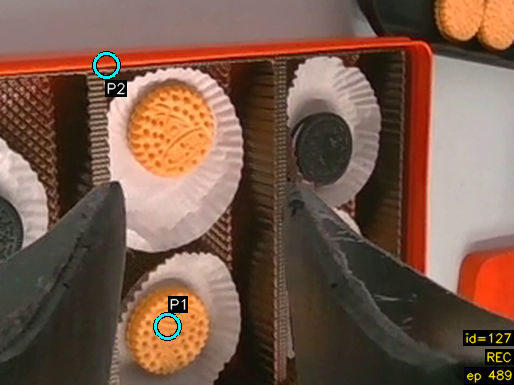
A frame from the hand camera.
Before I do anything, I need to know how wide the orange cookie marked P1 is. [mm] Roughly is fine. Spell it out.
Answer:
forty-seven millimetres
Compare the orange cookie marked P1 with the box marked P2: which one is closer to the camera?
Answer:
the box
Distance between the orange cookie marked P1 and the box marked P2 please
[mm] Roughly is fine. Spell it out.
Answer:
one hundred fifty-eight millimetres
